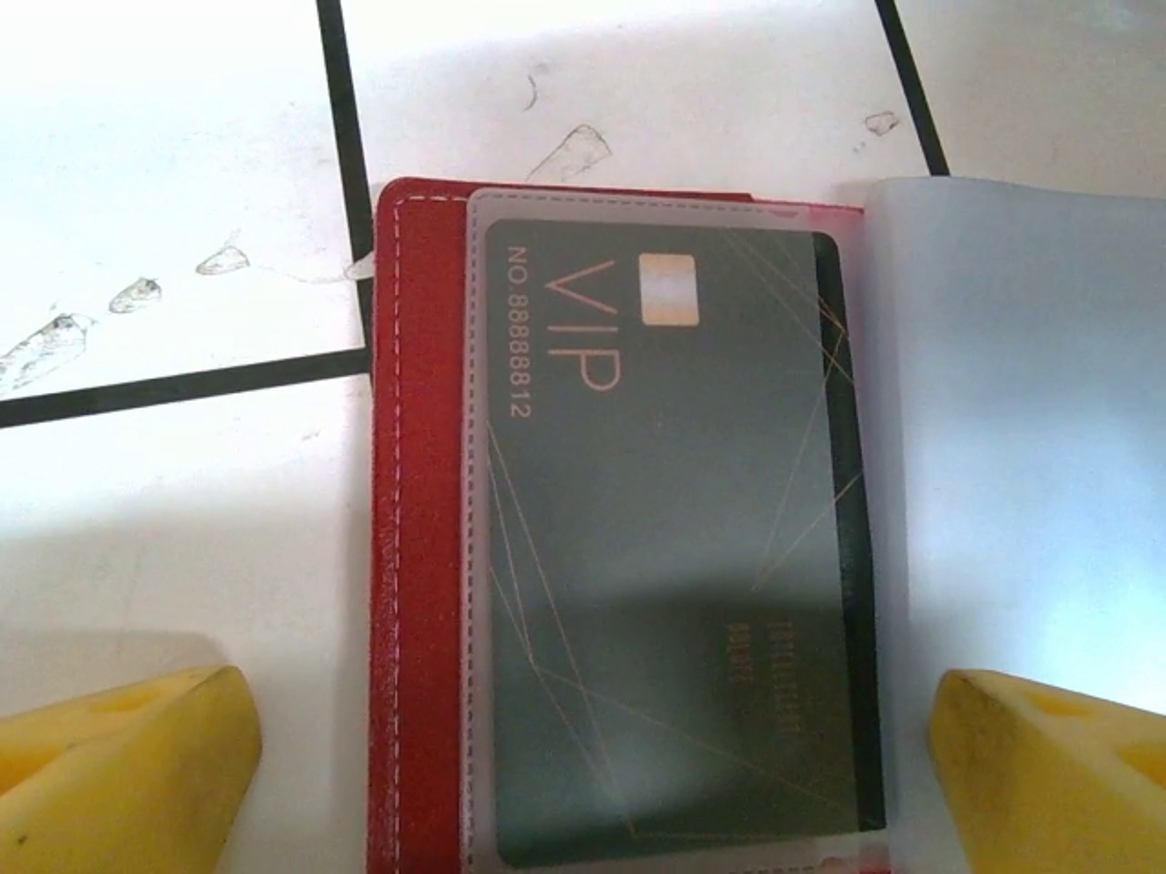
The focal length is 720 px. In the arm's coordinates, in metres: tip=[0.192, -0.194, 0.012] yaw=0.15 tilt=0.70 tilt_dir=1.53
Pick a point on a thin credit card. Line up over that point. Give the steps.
Thin credit card: pixel (682, 614)
Spot straight below the gripper: (590, 703)
Gap right in the image ~ 0.012 m
Gap up in the image ~ 0.011 m
Image right, in the arm's axes = (cos(yaw), sin(yaw)) = (cos(0.15), sin(0.15)) = (0.989, 0.149)
Image up, in the arm's axes = (-sin(yaw), cos(yaw)) = (-0.149, 0.989)
Move = gap right * image right + gap up * image up = 0.012 * (0.989, 0.149) + 0.011 * (-0.149, 0.989) = (0.010, 0.013) m
Goal = tip + move = (0.192, -0.194) + (0.010, 0.013) = (0.202, -0.181) m
Length of the move = sqrt(0.010**2 + 0.013**2) = 0.016 m
Lined up to begin with (within 0.02 m)? 0.016 < 0.02, so yes
